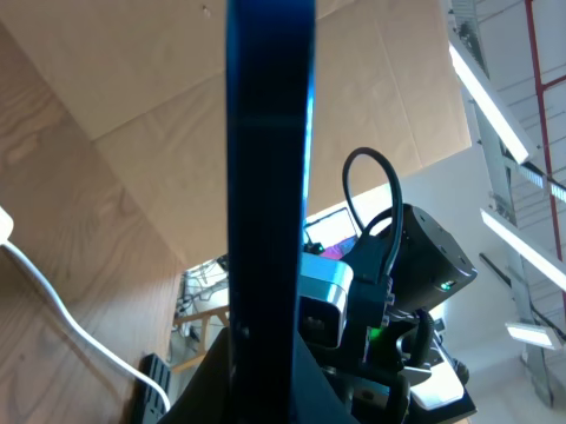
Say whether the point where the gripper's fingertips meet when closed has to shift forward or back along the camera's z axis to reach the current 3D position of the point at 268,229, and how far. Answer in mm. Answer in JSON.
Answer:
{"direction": "back", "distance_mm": 41}

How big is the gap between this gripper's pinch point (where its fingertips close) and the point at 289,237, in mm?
51

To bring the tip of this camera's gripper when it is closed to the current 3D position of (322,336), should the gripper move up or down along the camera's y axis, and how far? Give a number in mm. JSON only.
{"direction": "down", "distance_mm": 25}

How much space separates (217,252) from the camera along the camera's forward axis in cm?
103.8

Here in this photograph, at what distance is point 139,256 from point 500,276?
14.983 feet

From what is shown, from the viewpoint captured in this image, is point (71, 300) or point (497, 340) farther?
point (497, 340)

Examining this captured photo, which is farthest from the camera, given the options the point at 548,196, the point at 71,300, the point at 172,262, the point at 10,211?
the point at 548,196

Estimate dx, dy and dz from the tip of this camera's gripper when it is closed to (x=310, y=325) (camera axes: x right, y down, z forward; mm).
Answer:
(19, 19, 84)

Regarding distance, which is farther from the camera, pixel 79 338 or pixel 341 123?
pixel 341 123

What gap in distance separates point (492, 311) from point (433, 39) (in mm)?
4616

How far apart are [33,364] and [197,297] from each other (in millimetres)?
2281

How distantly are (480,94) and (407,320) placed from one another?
3.352 metres

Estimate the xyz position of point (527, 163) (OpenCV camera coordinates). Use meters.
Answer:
(2.197, -0.441, 3.548)

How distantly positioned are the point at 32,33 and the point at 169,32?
27.3cm

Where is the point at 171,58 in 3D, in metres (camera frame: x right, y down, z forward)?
(-0.231, -0.318, 0.778)

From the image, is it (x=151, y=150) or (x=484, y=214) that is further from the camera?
(x=484, y=214)

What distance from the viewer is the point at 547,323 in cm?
446.6

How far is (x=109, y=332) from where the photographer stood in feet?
2.058

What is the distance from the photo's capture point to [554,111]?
3.291 meters

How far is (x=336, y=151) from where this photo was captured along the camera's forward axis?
914 mm

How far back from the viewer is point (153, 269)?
2.864 ft

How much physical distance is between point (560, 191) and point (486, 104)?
1.086 m

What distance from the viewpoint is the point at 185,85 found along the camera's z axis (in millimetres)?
808

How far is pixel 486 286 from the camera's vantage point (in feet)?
14.647

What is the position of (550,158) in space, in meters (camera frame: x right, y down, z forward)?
(2.344, -0.472, 3.474)

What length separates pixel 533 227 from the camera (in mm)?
3853

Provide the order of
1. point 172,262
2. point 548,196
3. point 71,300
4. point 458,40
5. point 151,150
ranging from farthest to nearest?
1. point 548,196
2. point 458,40
3. point 172,262
4. point 151,150
5. point 71,300
